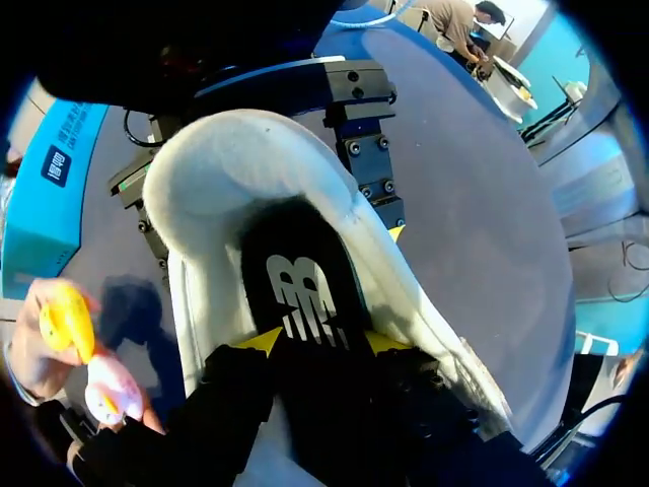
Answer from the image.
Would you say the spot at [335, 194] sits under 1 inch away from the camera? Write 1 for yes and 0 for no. 0
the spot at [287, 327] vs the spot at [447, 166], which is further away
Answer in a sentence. It would be the spot at [447, 166].
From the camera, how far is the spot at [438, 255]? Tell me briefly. About 6.0 inches.
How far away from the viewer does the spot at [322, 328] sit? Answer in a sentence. I'd say 4.2 inches.
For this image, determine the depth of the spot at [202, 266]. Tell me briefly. Somewhere near 2.6 inches.
